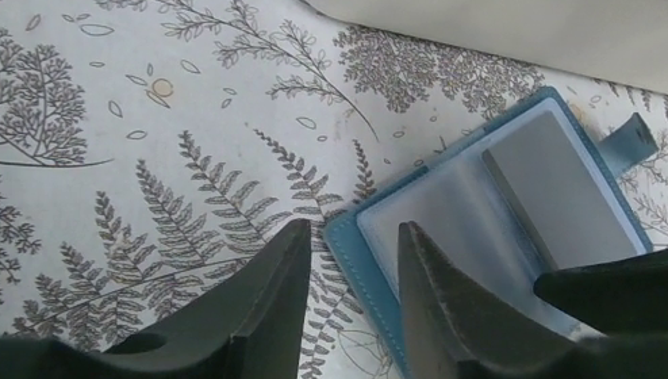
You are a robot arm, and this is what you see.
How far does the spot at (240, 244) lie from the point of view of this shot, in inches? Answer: 8.7 inches
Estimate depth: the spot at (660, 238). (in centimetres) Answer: 31.0 centimetres
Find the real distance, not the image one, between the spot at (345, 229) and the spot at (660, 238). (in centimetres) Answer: 19.2 centimetres
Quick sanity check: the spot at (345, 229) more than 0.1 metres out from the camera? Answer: yep
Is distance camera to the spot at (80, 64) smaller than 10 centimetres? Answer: nope
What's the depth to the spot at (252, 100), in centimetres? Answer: 23.7 centimetres
